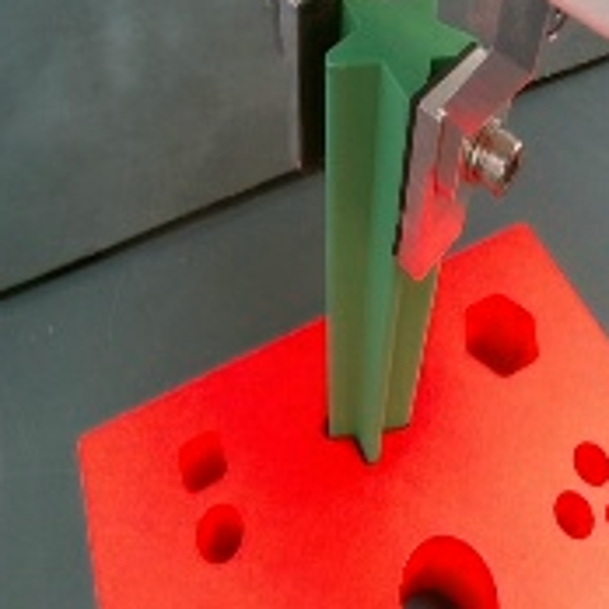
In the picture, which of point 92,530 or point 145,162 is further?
point 145,162

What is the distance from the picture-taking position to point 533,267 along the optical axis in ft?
0.87

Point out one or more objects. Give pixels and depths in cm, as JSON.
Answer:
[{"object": "red block", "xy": [355, 565], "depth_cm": 20.5}]

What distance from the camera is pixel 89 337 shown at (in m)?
0.32

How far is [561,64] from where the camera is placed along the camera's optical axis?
408mm

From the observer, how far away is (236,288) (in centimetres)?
33.4

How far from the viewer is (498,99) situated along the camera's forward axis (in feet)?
0.36

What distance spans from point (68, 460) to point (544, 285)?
248mm

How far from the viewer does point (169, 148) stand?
0.35 m

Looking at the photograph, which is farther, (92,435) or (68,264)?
(68,264)

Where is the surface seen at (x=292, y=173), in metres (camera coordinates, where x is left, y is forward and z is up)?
(0.008, 0.378, 0.068)

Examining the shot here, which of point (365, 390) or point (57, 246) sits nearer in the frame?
point (365, 390)

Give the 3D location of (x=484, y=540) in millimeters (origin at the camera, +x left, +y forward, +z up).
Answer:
(-69, 205, -68)

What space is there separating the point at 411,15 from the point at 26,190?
0.28 meters

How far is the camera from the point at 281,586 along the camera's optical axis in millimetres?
204

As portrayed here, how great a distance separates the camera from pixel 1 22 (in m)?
0.32

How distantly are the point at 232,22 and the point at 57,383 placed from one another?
0.19m

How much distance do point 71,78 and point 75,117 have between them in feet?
0.06
